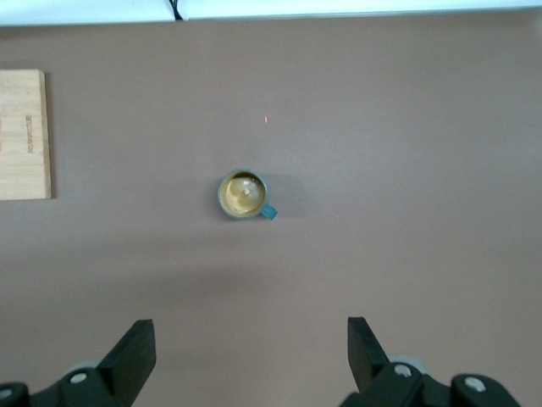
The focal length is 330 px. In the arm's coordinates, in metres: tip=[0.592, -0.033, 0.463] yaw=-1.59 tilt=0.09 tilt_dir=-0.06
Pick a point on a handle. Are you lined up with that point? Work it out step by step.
Handle: at (269, 212)
Going straight down, the gripper lands at: (264, 230)
Offset right in the image ≈ 0.010 m
Offset up in the image ≈ 0.035 m
Image right, in the arm's axes = (cos(yaw), sin(yaw)) = (cos(-1.59), sin(-1.59)) = (-0.019, -1.000)
Image up, in the arm's axes = (-sin(yaw), cos(yaw)) = (1.000, -0.019)
Move = offset right × image right + offset up × image up = 0.010 × (-0.019, -1.000) + 0.035 × (1.000, -0.019) = (0.035, -0.011) m
Target = tip + move = (0.592, -0.033) + (0.035, -0.011) = (0.627, -0.044) m
Distance to move = √(0.035² + (-0.011)²) = 0.037 m
Lined up (within 0.02 m)? 0.037 ≥ 0.02, so no
